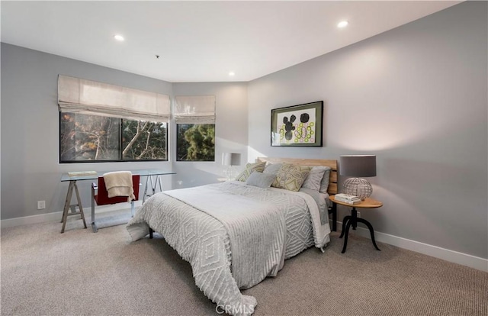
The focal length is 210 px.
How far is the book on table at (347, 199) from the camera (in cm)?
245.5
